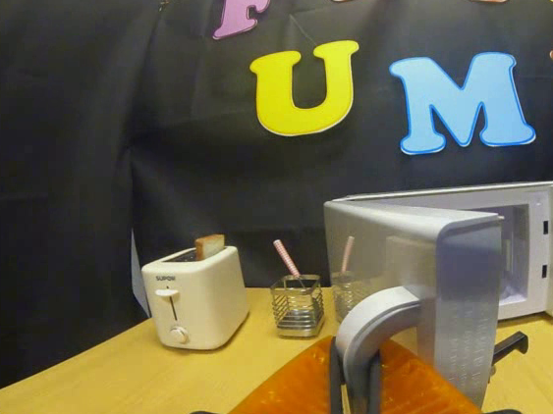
Prompt: I want to know how far the spot at 543,400 is from the camera.
(A) 17.6 cm (B) 11.2 cm
Response: (A)

Prompt: How far off is the white toaster at 194,298 from whoever took this picture?
(A) 47.7 cm (B) 221.1 cm (C) 102.7 cm
Response: (A)

Prompt: depth of the spot at 225,335
(A) 24.0 cm (B) 49.2 cm
Response: (B)

